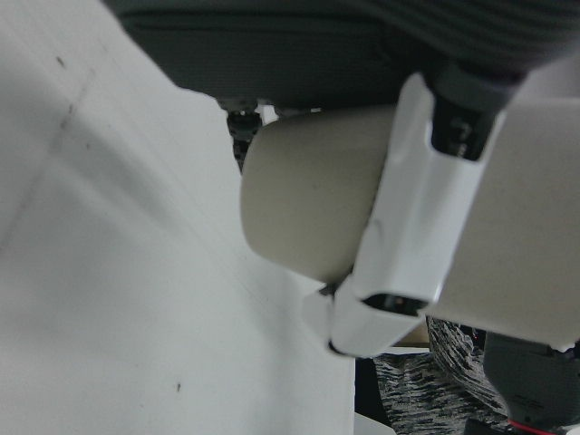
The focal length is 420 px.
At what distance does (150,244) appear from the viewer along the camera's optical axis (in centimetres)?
34.5

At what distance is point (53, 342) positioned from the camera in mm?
248

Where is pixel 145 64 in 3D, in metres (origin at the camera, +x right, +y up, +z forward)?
(-0.122, 0.126, 0.350)

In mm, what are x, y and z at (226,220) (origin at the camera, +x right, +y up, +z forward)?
(-75, -6, 481)

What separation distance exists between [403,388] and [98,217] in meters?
1.387

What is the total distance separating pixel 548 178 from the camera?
8.8 centimetres

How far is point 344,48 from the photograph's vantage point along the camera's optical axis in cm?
7.4

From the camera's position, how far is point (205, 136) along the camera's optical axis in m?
0.444

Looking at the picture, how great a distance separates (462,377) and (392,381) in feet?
0.913

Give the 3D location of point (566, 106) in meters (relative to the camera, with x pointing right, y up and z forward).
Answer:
(0.063, 0.025, 0.095)

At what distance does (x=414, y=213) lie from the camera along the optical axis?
79 millimetres

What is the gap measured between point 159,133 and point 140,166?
1.70 inches

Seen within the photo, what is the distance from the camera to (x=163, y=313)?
0.356 metres

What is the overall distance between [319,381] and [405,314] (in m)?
0.820

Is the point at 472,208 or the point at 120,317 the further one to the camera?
the point at 120,317

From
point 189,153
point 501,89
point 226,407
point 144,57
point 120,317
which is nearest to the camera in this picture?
point 501,89

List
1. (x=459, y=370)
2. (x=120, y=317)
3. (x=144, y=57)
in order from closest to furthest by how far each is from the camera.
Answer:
(x=120, y=317), (x=144, y=57), (x=459, y=370)

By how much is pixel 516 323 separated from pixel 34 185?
252mm

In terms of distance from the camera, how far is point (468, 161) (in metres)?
0.074

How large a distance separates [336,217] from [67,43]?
0.840 feet

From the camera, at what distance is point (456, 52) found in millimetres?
60

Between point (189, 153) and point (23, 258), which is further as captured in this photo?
point (189, 153)

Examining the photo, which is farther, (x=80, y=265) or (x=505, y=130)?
(x=80, y=265)
